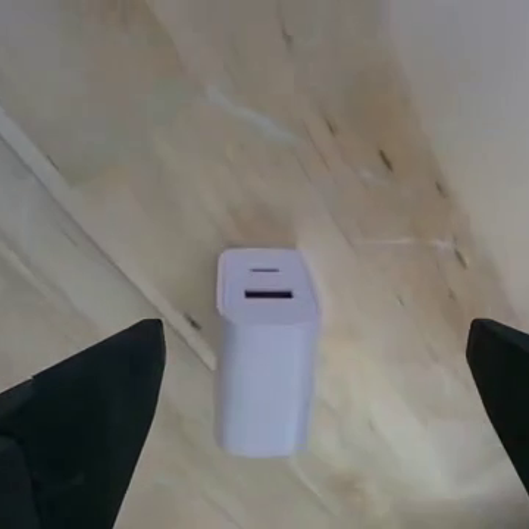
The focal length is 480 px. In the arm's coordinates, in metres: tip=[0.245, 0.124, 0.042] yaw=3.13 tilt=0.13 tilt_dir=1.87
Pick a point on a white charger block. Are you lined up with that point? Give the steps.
White charger block: pixel (262, 353)
Spot straight below the gripper: (318, 245)
Gap right in the image ≈ -0.018 m
Gap up in the image ≈ -0.010 m
Image right, in the arm's axes = (cos(yaw), sin(yaw)) = (cos(3.13), sin(3.13)) = (-1.000, 0.012)
Image up, in the arm's axes = (-sin(yaw), cos(yaw)) = (-0.012, -1.000)
Move = gap right * image right + gap up * image up = -0.018 * (-1.000, 0.012) + (-0.010) * (-0.012, -1.000) = (0.018, 0.010) m
Goal = tip + move = (0.245, 0.124) + (0.018, 0.010) = (0.263, 0.134) m
Distance to move = sqrt(0.018^2 + 0.010^2) = 0.021 m
Lined up (within 0.02 m)? 0.021 >= 0.02, so no
